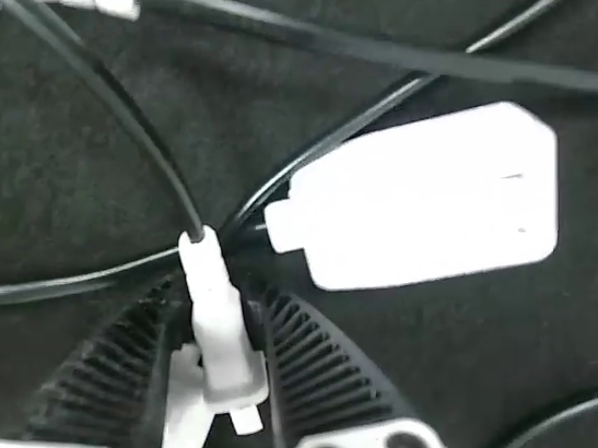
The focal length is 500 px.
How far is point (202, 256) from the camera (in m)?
0.11
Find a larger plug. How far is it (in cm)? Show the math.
Pixel: (420, 203)
Opposite edges: (400, 125), (429, 280)
Size in pixels = sqrt((429 - 400)^2 + (280 - 125)^2) = 158 px
Real size: about 3.5 cm
Distance from the camera = focal length * real size / size in pixels = 500 * 3.5 / 158 = 11.1 cm
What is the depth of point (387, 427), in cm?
7.9
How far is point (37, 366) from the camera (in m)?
0.14
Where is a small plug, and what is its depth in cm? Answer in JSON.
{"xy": [225, 367], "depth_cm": 11.6}
